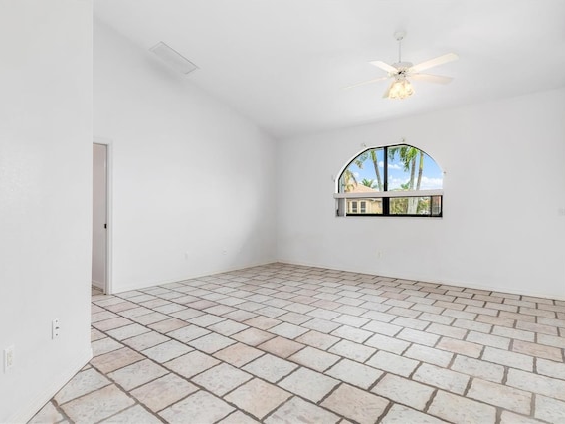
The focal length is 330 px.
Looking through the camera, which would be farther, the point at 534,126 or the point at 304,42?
the point at 534,126

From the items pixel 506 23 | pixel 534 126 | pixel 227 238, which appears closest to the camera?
pixel 506 23

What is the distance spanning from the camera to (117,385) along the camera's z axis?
7.05 feet

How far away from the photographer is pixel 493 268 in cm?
492

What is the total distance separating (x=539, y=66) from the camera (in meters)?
3.94

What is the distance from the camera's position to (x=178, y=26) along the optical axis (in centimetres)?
411

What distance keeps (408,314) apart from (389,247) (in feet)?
7.46

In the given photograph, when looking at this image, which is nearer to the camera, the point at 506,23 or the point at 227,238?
the point at 506,23

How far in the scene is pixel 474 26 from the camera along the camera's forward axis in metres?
3.27

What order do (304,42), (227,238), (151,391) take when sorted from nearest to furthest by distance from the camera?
(151,391)
(304,42)
(227,238)

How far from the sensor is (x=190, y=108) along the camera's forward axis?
5.58 m

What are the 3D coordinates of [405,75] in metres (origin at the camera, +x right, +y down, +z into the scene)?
(1.23, -1.38, 3.35)

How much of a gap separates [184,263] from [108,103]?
2669 millimetres

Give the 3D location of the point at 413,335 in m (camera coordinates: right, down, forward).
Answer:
(1.21, 1.15, 3.09)

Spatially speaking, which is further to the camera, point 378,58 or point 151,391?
point 378,58

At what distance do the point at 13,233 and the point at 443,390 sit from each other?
2694mm

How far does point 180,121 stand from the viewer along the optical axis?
542 cm

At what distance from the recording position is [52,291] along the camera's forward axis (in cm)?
204

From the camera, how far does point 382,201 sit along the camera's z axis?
6.13 meters

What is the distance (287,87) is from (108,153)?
2.80 m

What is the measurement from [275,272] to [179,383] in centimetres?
416

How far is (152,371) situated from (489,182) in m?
5.02

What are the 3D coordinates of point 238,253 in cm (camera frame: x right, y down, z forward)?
(-89, 82, 658)
